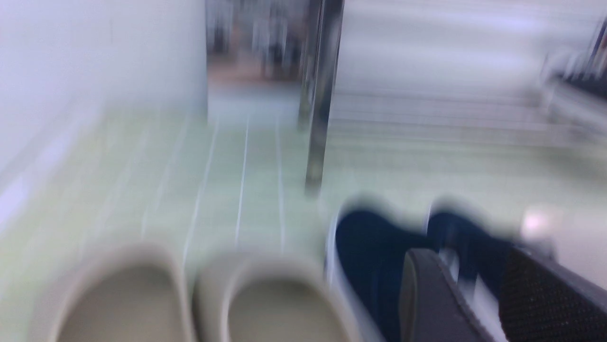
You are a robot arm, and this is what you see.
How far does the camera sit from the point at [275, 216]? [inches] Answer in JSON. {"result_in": 22.0}
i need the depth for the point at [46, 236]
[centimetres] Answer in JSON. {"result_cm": 47.8}
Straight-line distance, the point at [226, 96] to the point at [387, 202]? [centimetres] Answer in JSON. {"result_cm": 32.5}
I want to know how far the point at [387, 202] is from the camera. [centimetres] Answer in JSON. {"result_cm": 61.5}
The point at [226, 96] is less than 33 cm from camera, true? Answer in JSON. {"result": false}
